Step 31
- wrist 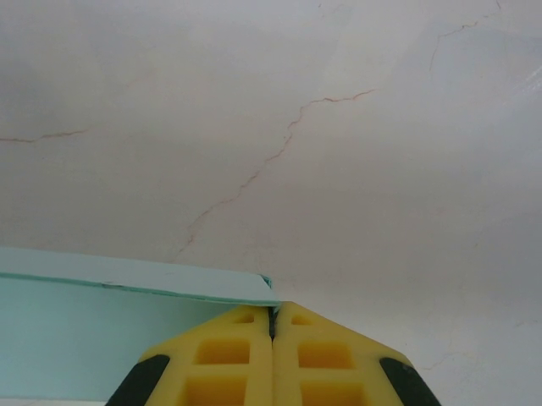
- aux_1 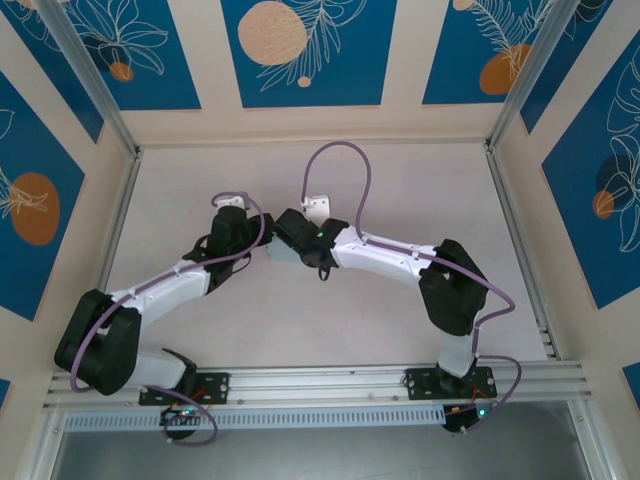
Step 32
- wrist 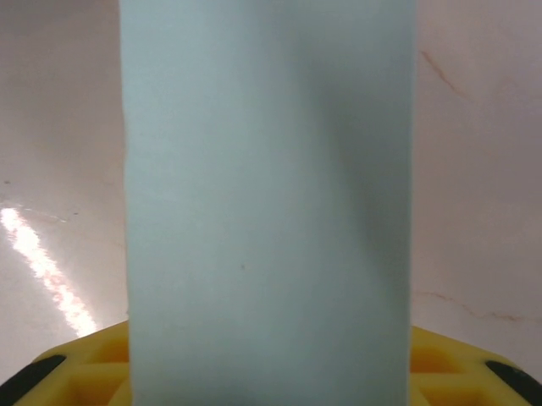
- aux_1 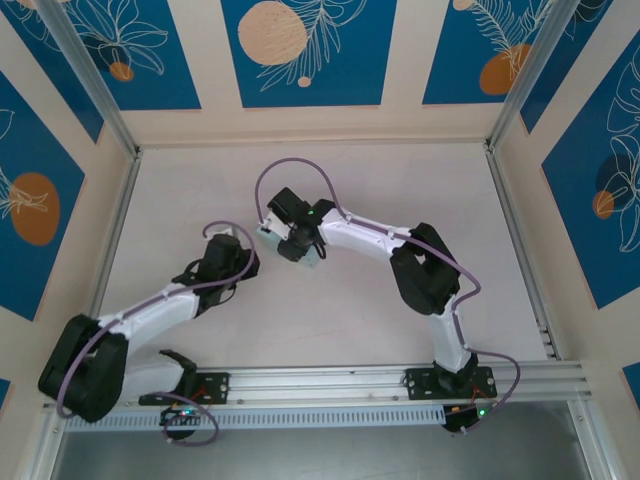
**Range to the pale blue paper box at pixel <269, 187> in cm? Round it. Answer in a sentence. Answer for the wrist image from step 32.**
As far as I can tell, the pale blue paper box at pixel <269, 187> is 5 centimeters from the camera.

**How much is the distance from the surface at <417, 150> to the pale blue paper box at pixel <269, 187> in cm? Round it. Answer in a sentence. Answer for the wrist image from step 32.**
The estimated distance from the pale blue paper box at pixel <269, 187> to the surface at <417, 150> is 13 centimeters.

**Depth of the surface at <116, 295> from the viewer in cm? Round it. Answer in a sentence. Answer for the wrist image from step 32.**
The photo places the surface at <116, 295> at a depth of 14 centimeters.

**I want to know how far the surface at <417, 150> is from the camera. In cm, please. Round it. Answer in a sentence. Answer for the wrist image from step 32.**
Along the camera's viewing axis, the surface at <417, 150> is 16 centimeters out.

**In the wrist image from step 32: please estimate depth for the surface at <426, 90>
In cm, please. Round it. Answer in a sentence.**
Along the camera's viewing axis, the surface at <426, 90> is 16 centimeters out.

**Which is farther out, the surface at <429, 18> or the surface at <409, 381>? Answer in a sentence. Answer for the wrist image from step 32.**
From the camera's viewpoint, the farther of the surface at <429, 18> and the surface at <409, 381> is the surface at <429, 18>.

